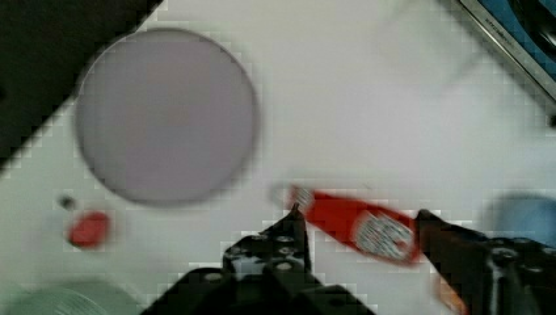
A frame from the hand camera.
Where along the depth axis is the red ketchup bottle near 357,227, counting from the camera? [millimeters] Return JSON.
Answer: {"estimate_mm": 545}
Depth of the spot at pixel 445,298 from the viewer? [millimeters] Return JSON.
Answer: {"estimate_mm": 577}
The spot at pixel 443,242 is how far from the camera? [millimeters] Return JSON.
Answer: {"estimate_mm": 146}
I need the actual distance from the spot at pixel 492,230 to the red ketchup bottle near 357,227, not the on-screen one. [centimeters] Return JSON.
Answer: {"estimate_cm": 20.4}
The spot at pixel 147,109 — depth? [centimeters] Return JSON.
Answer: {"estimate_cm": 53.0}
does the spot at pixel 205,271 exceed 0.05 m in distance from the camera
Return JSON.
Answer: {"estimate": true}
